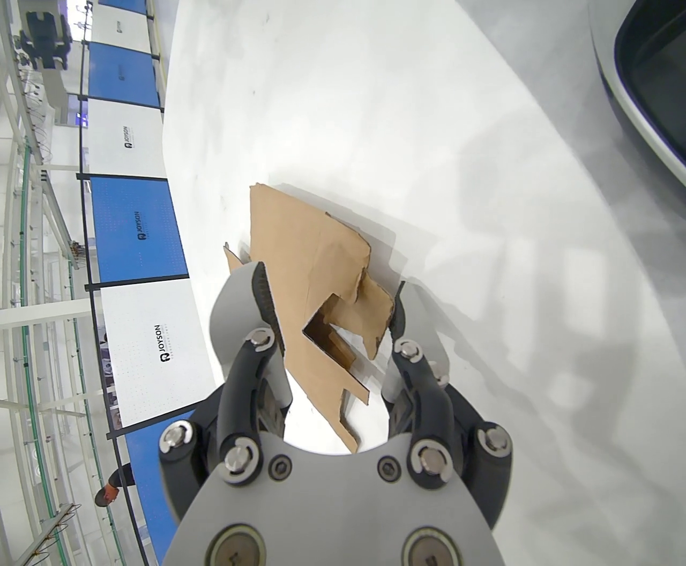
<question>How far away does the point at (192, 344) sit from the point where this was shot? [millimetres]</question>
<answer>2524 millimetres.</answer>
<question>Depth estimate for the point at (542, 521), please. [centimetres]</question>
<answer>9.2 centimetres.</answer>
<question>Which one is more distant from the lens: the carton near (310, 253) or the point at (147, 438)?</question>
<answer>The point at (147, 438).</answer>
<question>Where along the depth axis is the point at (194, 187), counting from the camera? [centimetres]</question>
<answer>43.2 centimetres.</answer>
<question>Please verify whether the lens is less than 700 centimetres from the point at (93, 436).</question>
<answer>Yes.</answer>
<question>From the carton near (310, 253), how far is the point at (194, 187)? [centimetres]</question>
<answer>38.5 centimetres.</answer>
